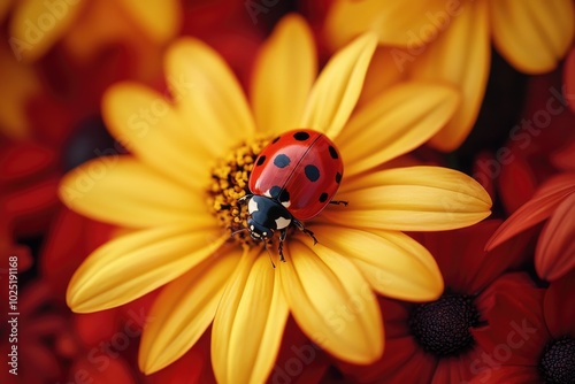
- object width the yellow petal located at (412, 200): 4 mm
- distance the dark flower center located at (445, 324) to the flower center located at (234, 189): 17 mm
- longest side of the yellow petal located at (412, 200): 10 mm
